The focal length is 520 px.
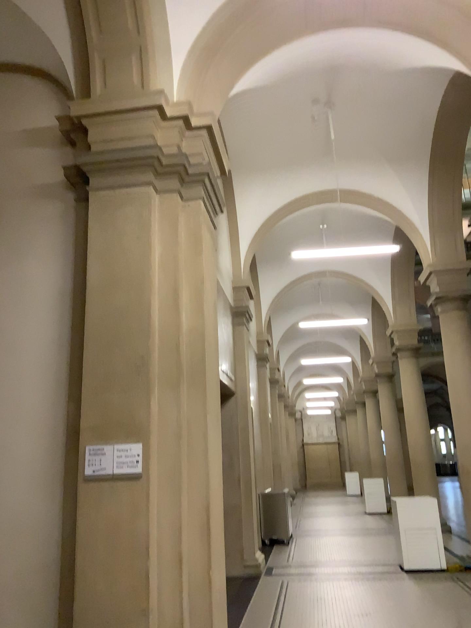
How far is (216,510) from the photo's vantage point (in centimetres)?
402

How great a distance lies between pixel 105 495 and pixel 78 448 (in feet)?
1.30

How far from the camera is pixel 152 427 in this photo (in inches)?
153

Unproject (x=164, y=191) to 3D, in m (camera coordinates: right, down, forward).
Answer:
(-0.62, -1.04, 4.50)

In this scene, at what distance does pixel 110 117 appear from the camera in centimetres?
461

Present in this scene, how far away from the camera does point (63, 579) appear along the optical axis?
12.2 feet

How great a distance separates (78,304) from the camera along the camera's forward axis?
14.8ft

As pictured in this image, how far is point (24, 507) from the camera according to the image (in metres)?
4.09

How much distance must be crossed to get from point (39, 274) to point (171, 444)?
1.94 meters

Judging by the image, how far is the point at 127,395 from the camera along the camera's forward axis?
3939 millimetres

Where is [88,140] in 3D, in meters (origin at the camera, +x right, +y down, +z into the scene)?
(-1.30, -1.52, 4.61)

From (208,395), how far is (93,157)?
2.26m

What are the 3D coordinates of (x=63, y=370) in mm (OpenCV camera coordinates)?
(-1439, 485, 4371)

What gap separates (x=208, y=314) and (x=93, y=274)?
1056 mm

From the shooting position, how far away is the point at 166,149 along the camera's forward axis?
4.60 meters

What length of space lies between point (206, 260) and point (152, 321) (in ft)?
3.16

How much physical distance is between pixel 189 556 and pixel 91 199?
9.71 ft

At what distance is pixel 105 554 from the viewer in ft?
12.0
